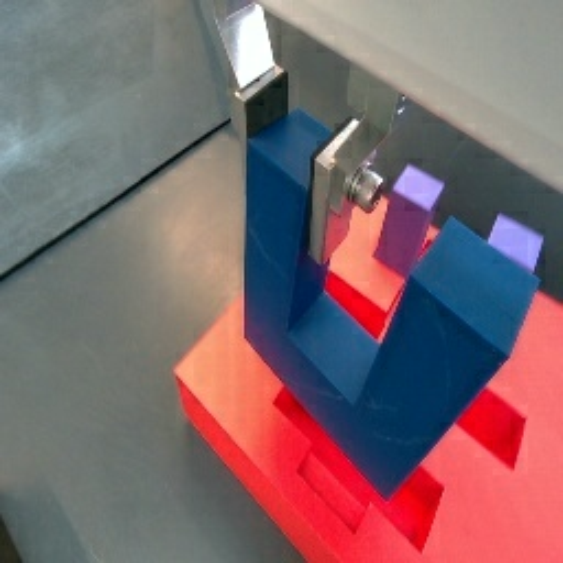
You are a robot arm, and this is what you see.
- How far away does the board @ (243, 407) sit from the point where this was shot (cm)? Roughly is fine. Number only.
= 22
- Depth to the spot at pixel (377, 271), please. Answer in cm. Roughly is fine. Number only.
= 29
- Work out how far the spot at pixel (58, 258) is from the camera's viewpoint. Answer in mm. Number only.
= 354
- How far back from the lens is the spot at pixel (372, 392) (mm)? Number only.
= 134
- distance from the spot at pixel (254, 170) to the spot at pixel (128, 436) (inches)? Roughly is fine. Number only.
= 8
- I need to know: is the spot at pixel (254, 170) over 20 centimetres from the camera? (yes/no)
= No
